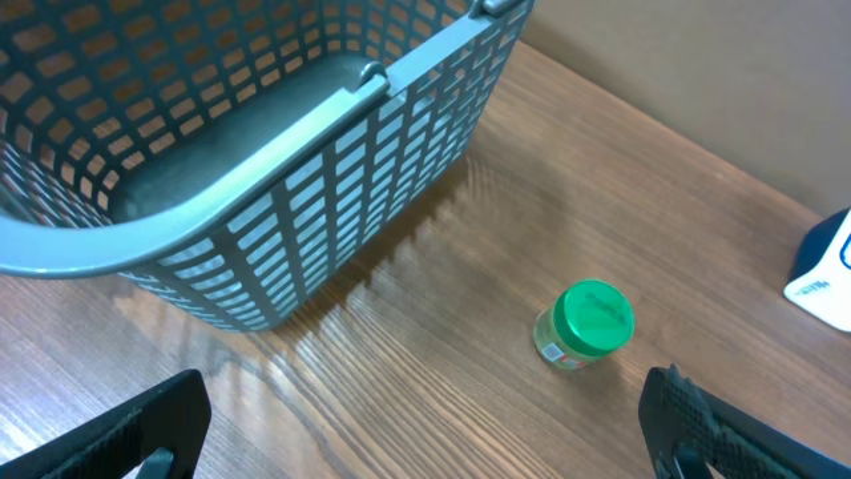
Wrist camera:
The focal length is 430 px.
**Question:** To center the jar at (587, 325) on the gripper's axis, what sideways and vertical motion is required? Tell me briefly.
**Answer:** Move the gripper 14.0 cm right and 15.9 cm down.

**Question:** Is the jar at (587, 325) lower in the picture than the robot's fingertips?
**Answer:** No.

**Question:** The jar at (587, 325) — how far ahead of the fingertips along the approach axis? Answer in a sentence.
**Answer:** The axial distance from the jaws to the jar at (587, 325) is 23.4 cm.

